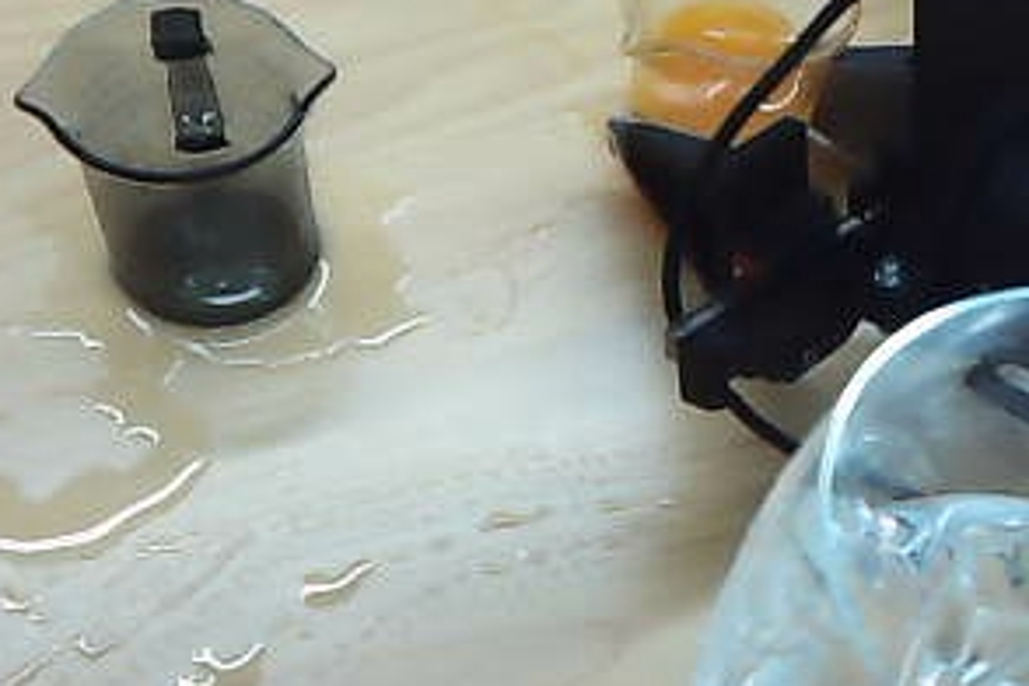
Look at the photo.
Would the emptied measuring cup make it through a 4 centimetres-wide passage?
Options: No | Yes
No
